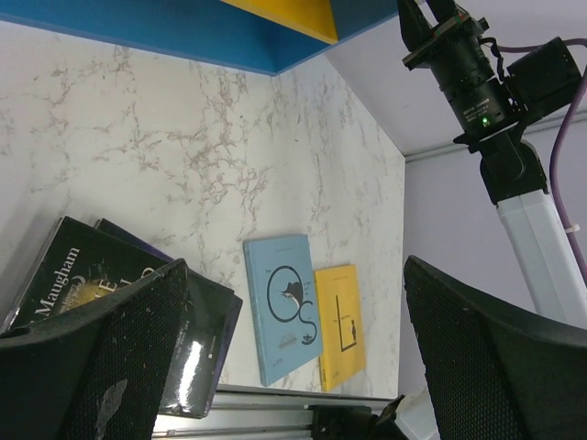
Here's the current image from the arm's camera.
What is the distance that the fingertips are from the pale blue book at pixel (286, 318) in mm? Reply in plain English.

The pale blue book at pixel (286, 318) is 449 mm away.

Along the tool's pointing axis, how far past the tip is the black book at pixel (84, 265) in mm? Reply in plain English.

Approx. 98 mm.

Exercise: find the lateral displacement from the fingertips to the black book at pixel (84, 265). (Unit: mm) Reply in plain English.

Around 197 mm to the left.

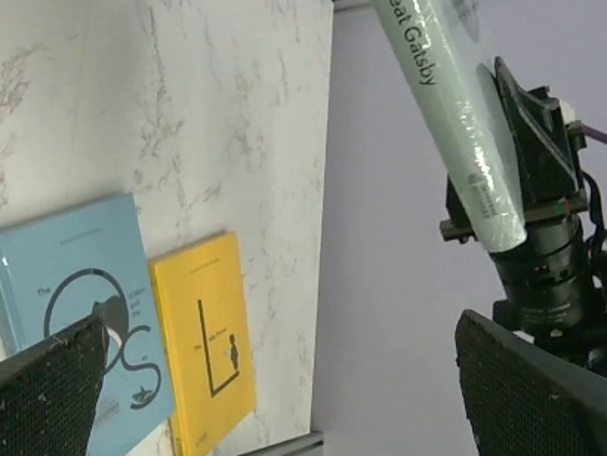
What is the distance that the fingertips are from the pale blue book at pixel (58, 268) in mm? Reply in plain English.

The pale blue book at pixel (58, 268) is 328 mm away.

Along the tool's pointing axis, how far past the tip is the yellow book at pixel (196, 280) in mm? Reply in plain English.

Approx. 272 mm.

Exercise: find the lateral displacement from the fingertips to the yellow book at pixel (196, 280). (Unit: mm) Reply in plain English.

Around 88 mm to the left.

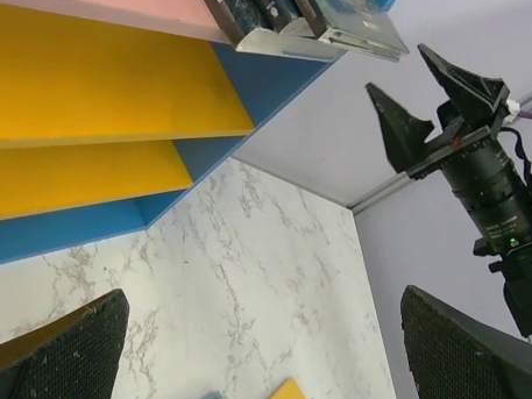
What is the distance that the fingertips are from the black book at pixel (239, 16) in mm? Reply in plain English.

The black book at pixel (239, 16) is 238 mm away.

